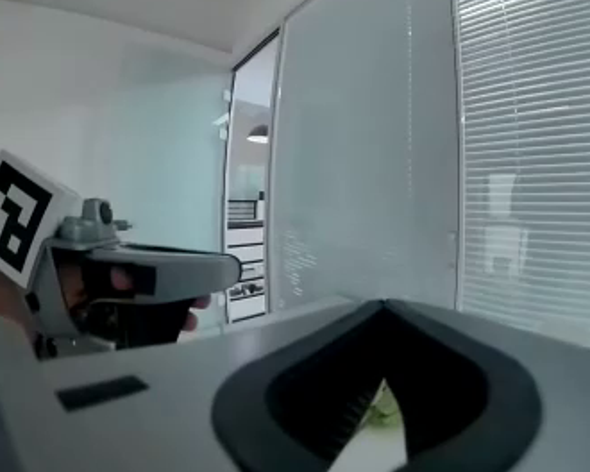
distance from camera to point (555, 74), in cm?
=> 34.6 cm
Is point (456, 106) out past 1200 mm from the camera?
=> no
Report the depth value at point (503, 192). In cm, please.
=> 52.2 cm
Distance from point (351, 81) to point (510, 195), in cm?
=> 75.5 cm
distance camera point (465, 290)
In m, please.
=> 0.653 m
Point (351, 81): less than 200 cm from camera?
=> yes
